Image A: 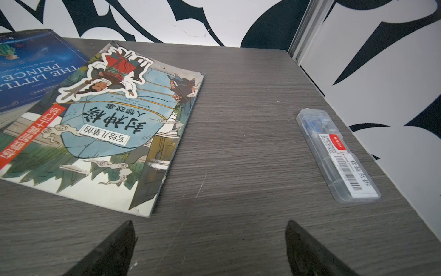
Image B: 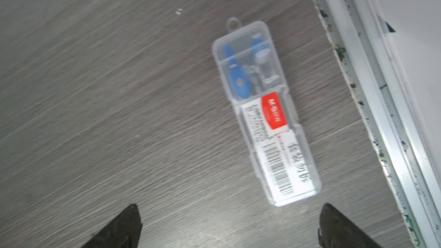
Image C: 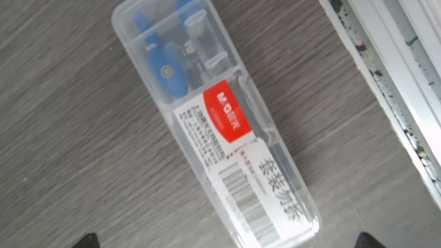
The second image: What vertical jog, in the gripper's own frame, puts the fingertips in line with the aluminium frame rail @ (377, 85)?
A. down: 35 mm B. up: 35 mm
B.
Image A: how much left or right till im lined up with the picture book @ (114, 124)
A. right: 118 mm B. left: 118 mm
B.
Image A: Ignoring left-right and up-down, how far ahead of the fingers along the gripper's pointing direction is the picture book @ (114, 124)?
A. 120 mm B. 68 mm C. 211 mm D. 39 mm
A.
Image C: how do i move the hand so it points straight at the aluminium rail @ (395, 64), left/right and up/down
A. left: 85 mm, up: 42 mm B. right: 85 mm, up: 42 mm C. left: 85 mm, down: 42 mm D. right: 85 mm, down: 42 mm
B.
